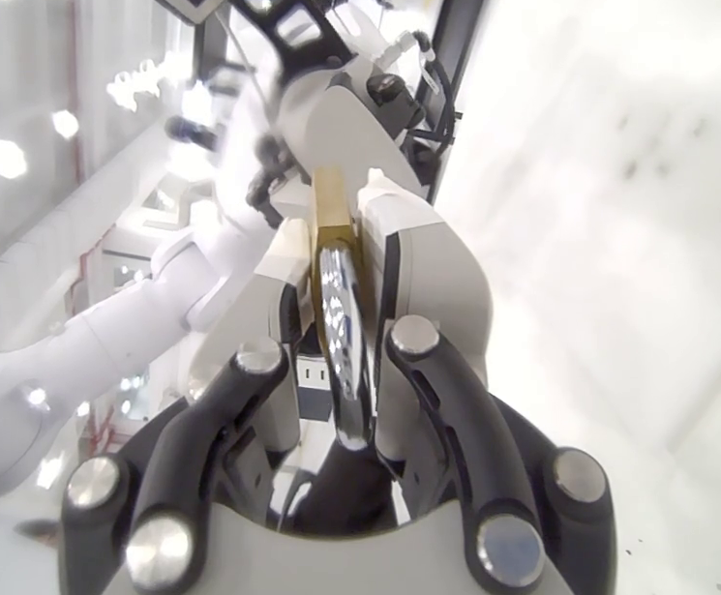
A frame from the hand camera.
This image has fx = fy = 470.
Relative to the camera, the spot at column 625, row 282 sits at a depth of 0.26 metres.
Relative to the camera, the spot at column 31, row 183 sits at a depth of 4.52 metres.
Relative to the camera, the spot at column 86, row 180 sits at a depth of 5.23 metres.
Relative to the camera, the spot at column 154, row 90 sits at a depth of 5.31 metres.
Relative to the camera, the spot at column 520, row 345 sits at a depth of 0.36 metres.
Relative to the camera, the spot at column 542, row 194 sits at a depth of 0.35 metres.
